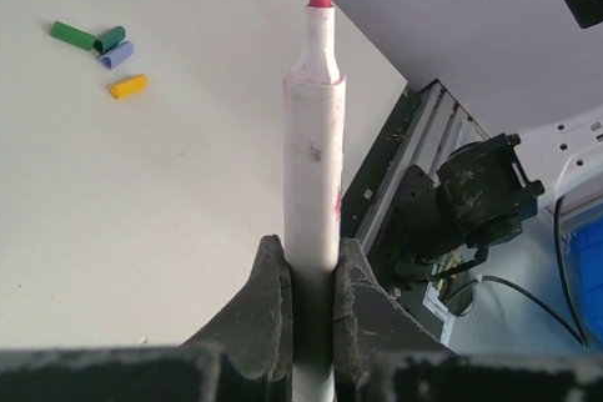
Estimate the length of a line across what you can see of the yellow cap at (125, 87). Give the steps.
Actual size ≈ 3.3 cm
Endpoints: (110, 94), (147, 79)
Size in the image = sqrt((147 - 110)^2 + (94 - 79)^2) = 40 px
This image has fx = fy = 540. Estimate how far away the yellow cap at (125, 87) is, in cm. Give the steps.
Depth = focal length * actual size / size in the image = 540 * 3.3 / 40 = 44.5 cm
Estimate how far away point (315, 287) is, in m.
0.104
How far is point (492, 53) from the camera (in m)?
0.730
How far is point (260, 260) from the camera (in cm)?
12.2
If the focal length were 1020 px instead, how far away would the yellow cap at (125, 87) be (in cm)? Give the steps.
Depth = focal length * actual size / size in the image = 1020 * 3.3 / 40 = 84.2 cm
